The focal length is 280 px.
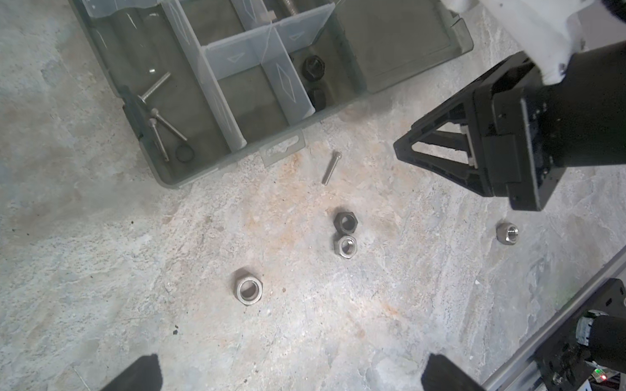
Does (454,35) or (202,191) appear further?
(454,35)

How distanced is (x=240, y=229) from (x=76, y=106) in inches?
6.24

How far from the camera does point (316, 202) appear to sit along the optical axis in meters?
0.288

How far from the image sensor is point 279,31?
245mm

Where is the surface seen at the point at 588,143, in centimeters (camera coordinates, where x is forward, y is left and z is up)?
(16.9, -15.1, 2.6)

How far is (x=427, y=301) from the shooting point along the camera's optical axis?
1.083ft

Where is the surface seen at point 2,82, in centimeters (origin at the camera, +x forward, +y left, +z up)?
(19.8, 23.1, 7.9)

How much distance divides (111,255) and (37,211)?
5.9 centimetres

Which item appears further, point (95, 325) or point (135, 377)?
point (95, 325)

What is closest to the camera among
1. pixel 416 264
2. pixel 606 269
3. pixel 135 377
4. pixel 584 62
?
pixel 135 377

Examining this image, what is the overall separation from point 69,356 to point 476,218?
0.432 meters

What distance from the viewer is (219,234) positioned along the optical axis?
0.248 m

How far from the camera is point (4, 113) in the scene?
7.73 inches

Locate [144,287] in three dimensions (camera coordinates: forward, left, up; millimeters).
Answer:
(221, 137, -70)

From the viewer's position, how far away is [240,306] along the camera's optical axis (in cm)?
24.9

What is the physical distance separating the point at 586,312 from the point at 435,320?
251mm

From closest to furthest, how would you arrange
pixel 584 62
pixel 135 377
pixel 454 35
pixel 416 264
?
pixel 135 377 → pixel 584 62 → pixel 416 264 → pixel 454 35

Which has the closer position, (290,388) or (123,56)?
(123,56)

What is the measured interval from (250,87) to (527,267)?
1.364 feet

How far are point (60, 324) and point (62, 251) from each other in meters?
0.050

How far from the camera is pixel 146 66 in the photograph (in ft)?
0.782

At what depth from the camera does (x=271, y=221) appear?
0.878 feet

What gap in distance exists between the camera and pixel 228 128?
9.14 inches
